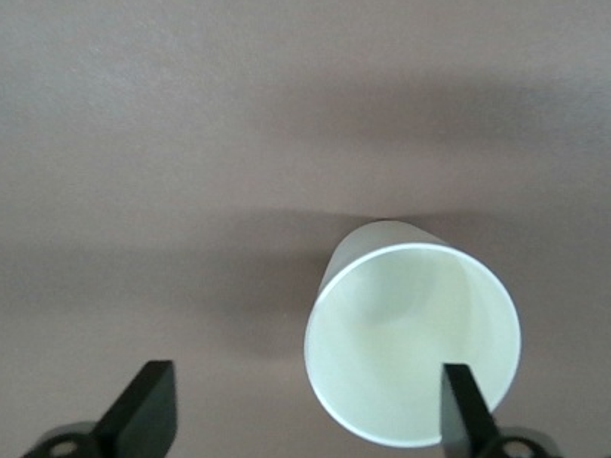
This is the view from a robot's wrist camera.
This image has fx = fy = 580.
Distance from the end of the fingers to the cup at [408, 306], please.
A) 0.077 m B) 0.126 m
B)
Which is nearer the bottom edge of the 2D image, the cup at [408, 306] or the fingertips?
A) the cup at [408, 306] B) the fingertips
B)
